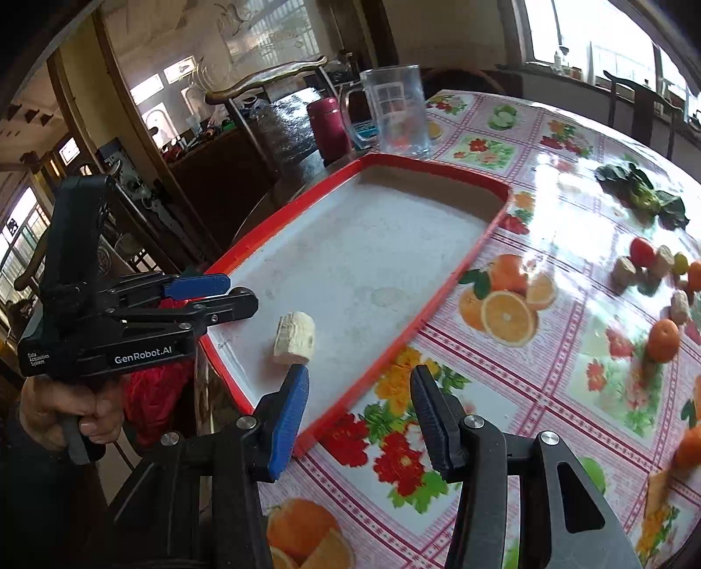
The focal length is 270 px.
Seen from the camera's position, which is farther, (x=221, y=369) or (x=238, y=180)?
(x=238, y=180)

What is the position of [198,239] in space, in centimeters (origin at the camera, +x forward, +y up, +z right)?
(109.5, 29.4, -75.7)

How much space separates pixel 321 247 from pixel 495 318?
18.0 cm

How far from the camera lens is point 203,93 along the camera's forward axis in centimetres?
283.4

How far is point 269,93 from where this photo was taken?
0.583m

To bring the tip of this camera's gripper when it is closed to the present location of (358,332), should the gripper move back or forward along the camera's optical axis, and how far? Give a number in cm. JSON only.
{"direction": "forward", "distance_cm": 7.0}

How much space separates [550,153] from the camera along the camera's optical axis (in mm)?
290

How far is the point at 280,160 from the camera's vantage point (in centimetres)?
68.9

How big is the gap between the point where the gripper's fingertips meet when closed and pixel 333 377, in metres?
0.057

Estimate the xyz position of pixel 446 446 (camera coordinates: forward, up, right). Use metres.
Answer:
(0.069, -0.044, 0.026)

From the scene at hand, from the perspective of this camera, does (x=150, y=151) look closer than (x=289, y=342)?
No

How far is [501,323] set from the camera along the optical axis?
6.88 inches

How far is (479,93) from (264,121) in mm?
556

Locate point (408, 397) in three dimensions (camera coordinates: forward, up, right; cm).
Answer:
(16.2, -6.1, 3.2)

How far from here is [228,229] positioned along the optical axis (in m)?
1.162

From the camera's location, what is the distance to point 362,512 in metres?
0.122

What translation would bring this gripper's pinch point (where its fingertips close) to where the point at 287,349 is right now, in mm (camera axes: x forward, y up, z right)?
(42, 4, -48)

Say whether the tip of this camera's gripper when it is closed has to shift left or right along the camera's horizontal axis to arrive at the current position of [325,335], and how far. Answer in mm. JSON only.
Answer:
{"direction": "left", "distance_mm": 26}

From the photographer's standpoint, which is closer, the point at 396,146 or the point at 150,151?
the point at 396,146

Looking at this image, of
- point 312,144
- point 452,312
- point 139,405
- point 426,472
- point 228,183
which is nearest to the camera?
point 426,472

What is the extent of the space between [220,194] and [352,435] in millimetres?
1207

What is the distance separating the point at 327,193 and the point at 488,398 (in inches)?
11.27

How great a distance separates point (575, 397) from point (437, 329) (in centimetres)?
11.4

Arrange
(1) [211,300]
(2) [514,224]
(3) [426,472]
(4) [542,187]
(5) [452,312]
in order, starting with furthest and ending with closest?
(4) [542,187] → (2) [514,224] → (5) [452,312] → (1) [211,300] → (3) [426,472]

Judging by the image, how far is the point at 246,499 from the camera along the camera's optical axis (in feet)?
0.151

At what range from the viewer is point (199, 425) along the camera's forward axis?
0.613ft

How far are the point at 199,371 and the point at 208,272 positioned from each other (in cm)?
10.4
